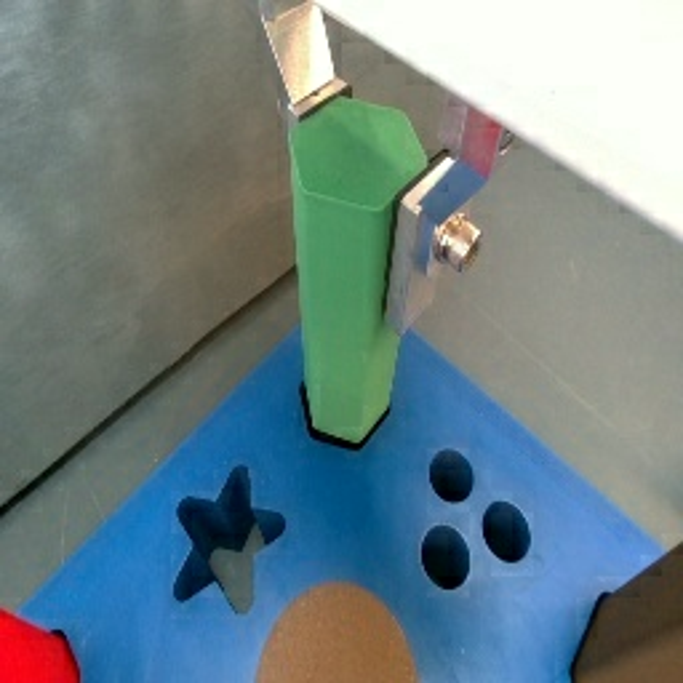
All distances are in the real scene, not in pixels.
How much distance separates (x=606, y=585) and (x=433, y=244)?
0.123 meters

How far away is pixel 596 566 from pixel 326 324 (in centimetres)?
12.4

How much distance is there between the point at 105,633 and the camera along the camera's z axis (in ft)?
0.503

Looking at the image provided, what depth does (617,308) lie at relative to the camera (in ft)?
0.925

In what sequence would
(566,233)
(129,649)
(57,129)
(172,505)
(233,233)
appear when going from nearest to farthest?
(129,649) < (172,505) < (57,129) < (233,233) < (566,233)

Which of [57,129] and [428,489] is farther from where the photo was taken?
[57,129]

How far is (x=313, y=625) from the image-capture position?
0.346 ft

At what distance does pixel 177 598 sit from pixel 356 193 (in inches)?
5.18

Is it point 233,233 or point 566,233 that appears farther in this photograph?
point 566,233

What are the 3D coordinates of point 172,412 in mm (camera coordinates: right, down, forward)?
(-99, 31, 257)

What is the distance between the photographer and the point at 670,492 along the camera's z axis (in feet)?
0.724

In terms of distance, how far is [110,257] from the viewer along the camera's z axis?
0.248 meters

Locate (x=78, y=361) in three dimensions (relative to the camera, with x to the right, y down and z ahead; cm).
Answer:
(-14.9, 0.7, 24.3)

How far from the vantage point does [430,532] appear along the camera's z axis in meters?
0.168

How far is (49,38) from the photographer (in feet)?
0.750

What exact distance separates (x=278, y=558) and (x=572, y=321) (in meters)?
0.227

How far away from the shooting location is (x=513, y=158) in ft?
1.207

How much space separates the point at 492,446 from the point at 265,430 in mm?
101

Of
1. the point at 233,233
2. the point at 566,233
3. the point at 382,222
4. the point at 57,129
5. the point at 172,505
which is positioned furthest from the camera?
the point at 566,233

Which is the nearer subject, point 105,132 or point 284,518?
point 284,518

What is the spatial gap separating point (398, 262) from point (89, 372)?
20.7 centimetres

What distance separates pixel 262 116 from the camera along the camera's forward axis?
11.39 inches

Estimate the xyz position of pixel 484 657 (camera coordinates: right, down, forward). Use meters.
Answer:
(0.053, 0.082, 0.145)
